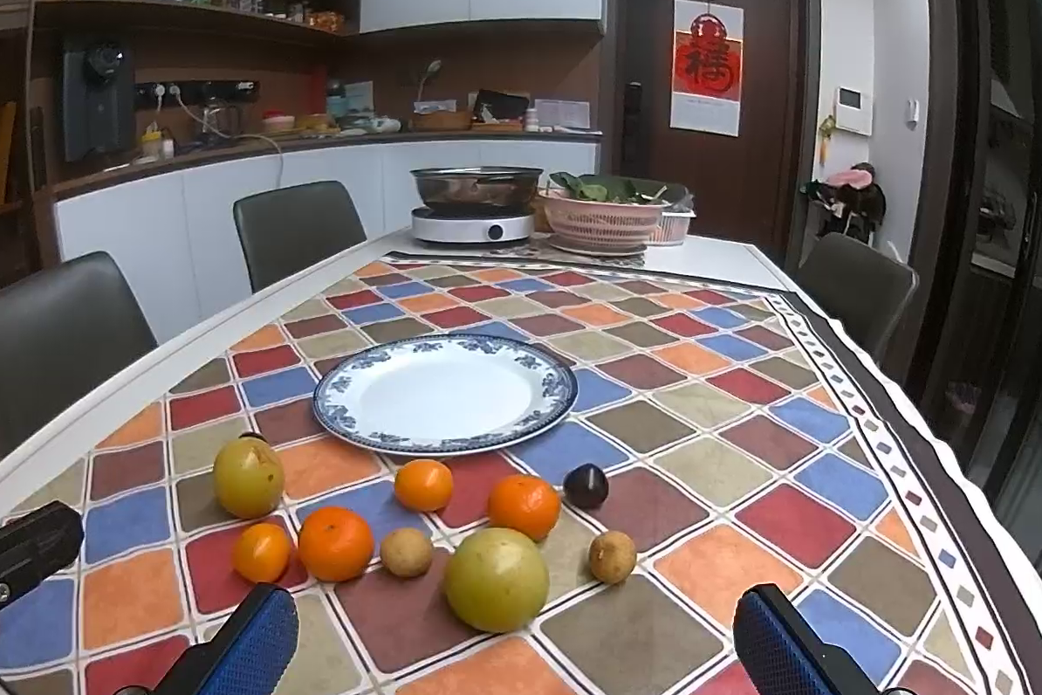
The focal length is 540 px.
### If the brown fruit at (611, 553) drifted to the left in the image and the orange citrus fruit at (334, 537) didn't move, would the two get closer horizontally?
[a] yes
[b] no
[a]

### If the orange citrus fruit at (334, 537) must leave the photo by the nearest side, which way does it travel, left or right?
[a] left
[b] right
[a]

